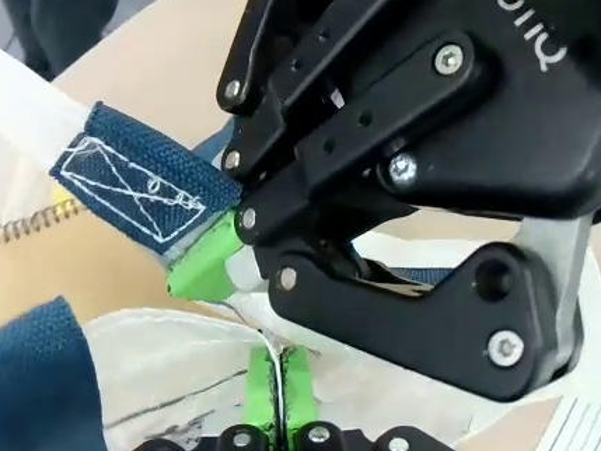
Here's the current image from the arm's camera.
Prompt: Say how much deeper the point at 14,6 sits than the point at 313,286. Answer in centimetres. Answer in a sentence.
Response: The distance from the camera to the point at 14,6 exceeds that to the point at 313,286 by 87.0 centimetres.

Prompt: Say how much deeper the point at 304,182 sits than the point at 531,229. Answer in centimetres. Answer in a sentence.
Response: The distance from the camera to the point at 304,182 exceeds that to the point at 531,229 by 2.1 centimetres.

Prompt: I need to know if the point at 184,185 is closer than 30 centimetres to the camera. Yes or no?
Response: yes

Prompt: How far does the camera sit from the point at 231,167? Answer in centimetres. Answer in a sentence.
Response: As far as I can tell, the point at 231,167 is 11.4 centimetres from the camera.

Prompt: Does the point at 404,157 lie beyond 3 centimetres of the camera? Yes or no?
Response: yes

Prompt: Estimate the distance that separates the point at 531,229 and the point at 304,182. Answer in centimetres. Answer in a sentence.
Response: The distance from the point at 531,229 to the point at 304,182 is 4.2 centimetres.

